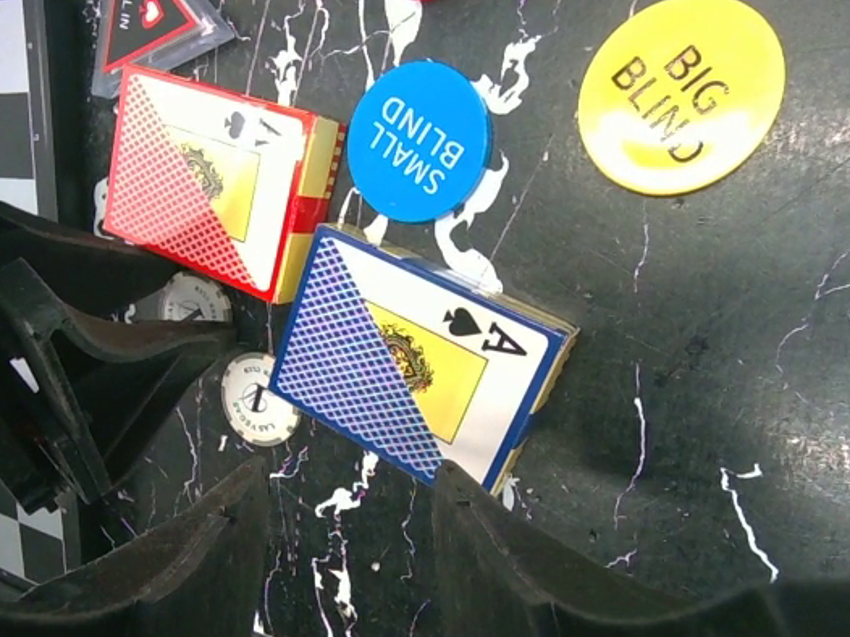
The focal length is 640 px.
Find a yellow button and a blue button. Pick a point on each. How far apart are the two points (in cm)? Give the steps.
Yellow button: pixel (682, 91), depth ≈ 16.8 cm
Blue button: pixel (420, 126), depth ≈ 20.5 cm
Difference in the image plane ≈ 6.7 cm
Depth difference = 20.5 - 16.8 = 3.7 cm
Straight-line distance = sqrt(difference in the image plane^2 + depth difference^2) = sqrt(6.7^2 + 3.7^2) = 7.7 cm
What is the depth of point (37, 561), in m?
0.34
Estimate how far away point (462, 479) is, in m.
0.13
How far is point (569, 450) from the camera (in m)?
0.21
